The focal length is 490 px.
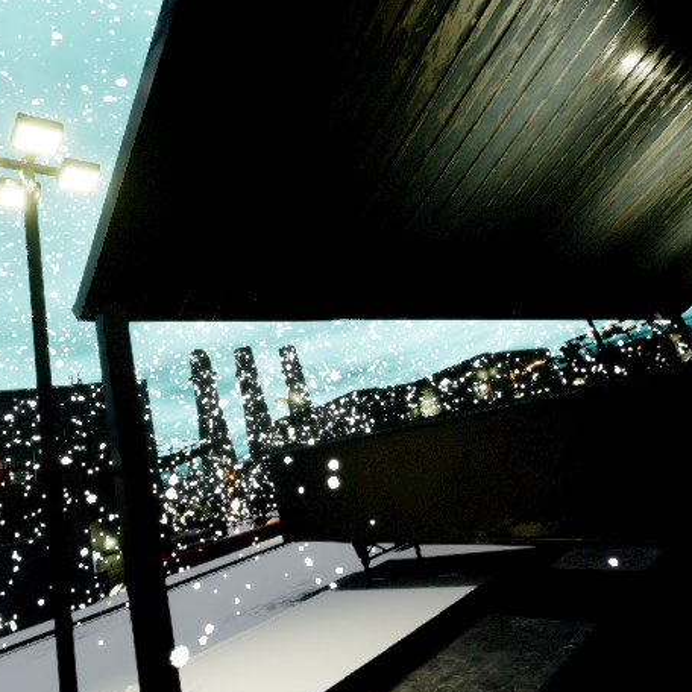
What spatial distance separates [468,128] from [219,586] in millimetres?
23257

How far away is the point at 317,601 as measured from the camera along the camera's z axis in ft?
45.7

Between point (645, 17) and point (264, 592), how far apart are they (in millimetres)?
19606

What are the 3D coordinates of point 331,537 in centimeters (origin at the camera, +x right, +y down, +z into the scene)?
(-49, 548, 1467)

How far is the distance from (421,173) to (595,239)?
6347 mm

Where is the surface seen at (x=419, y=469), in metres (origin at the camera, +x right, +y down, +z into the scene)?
(1.74, 2.95, 12.34)

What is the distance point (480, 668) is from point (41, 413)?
834 cm

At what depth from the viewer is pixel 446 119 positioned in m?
5.60

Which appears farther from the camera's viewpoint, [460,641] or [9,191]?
[460,641]

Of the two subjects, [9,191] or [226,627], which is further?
[226,627]

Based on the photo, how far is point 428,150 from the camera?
5.85 metres

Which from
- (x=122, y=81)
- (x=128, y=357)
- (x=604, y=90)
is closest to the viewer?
(x=128, y=357)

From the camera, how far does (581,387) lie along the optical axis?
9.59 metres

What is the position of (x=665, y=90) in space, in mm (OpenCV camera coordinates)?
(5017, -4070, 7654)

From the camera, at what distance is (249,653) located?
1107 cm

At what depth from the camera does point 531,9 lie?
16.5 ft

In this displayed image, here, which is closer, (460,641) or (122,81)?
(122,81)

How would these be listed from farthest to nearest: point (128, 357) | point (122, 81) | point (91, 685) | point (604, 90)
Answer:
point (91, 685), point (122, 81), point (604, 90), point (128, 357)

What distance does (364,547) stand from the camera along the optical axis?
14.0 meters

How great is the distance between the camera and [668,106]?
8088mm

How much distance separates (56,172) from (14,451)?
108ft

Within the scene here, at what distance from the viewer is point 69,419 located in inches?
1463

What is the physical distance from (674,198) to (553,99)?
6.80m
